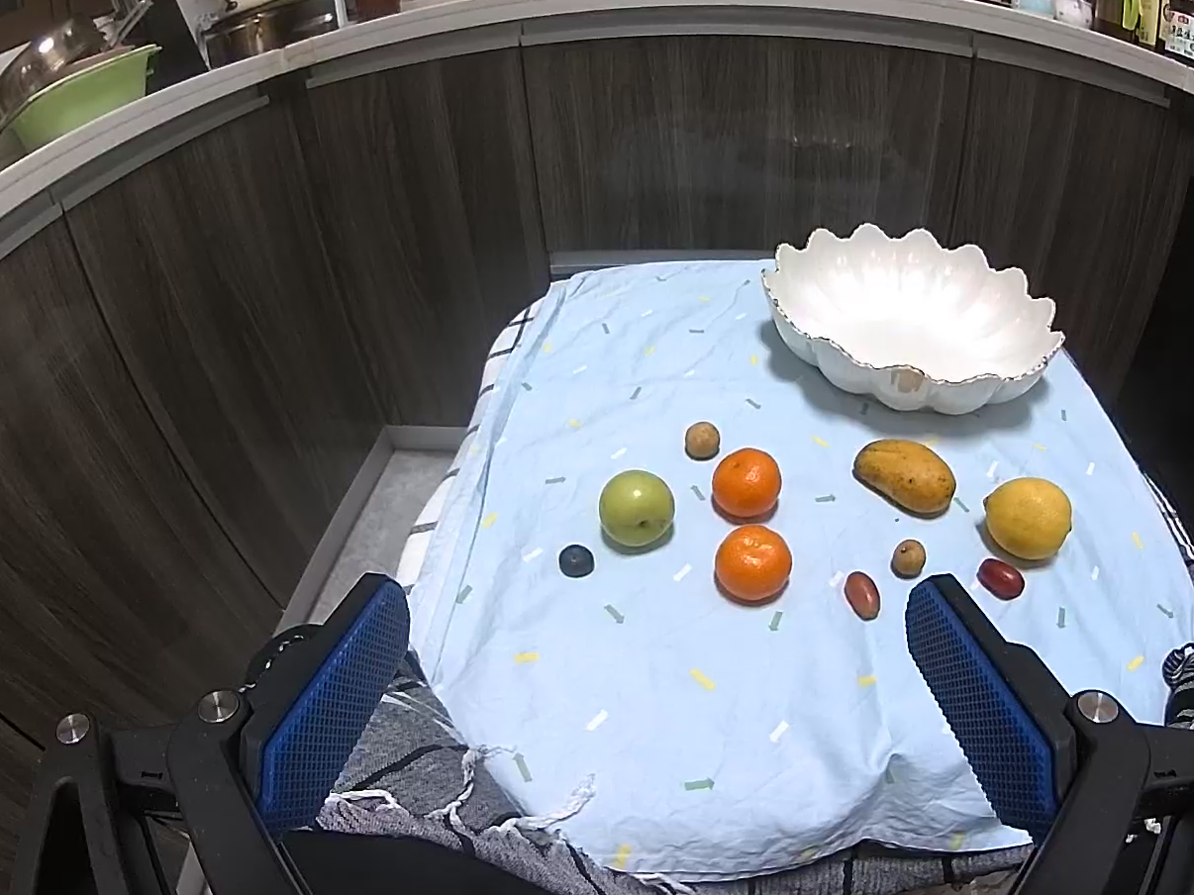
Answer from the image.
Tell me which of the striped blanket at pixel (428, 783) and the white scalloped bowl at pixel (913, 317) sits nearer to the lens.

the striped blanket

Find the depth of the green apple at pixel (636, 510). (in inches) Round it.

14 inches

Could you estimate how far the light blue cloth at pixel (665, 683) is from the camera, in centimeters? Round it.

31 centimeters

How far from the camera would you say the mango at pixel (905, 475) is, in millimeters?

388 millimeters

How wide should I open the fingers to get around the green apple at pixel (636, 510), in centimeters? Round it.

5 centimeters

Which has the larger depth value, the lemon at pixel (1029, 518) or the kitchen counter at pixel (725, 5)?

the kitchen counter

